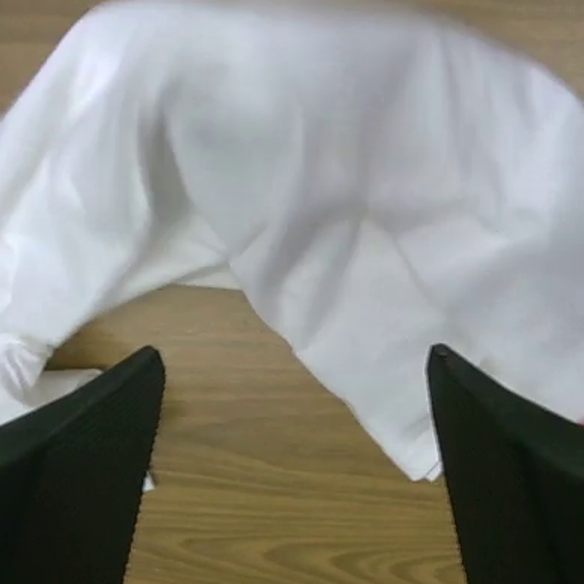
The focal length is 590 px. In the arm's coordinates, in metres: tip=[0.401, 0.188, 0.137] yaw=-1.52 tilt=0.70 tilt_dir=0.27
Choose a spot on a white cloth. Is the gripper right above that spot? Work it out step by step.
White cloth: pixel (339, 157)
Where the gripper would land: (344, 282)
Gap right in the picture ≈ -0.001 m
Gap up in the picture ≈ 0.050 m
Picture right, in the arm's axes = (cos(yaw), sin(yaw)) = (cos(-1.52), sin(-1.52)) = (0.051, -0.999)
Picture up, in the arm's axes = (-sin(yaw), cos(yaw)) = (0.999, 0.051)
Move = gap right * picture right + gap up * picture up = -0.001 * (0.051, -0.999) + 0.050 * (0.999, 0.051) = (0.050, 0.004) m
Goal = tip + move = (0.401, 0.188) + (0.050, 0.004) = (0.451, 0.192) m
Length of the move = sqrt(0.050^2 + 0.004^2) = 0.050 m
Lined up (within 0.02 m)? 0.050 >= 0.02, so no
